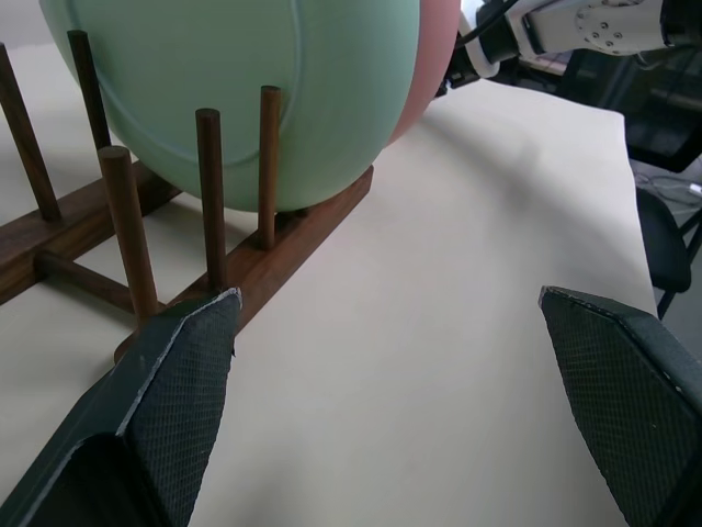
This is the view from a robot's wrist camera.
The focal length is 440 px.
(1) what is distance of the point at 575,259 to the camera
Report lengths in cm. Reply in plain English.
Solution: Depth: 28.7 centimetres.
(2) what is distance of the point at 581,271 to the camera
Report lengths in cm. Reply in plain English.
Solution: Depth: 27.7 centimetres.
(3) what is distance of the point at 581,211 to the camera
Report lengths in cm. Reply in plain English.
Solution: Depth: 34.3 centimetres.
